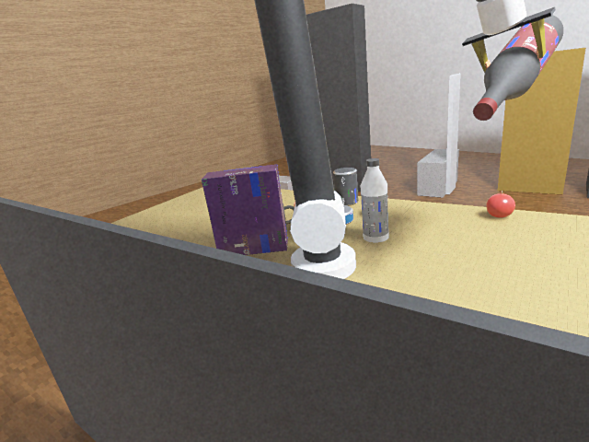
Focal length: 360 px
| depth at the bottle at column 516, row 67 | 57.5 centimeters. |
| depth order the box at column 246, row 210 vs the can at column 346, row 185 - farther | The can. |
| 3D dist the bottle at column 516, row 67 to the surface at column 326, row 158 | 34.0 centimeters. |
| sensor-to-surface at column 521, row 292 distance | 64.0 centimeters. |
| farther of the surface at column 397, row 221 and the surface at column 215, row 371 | The surface at column 397, row 221. |
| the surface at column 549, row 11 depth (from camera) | 54.2 centimeters. |
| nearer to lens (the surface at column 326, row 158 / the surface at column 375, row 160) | The surface at column 326, row 158. |
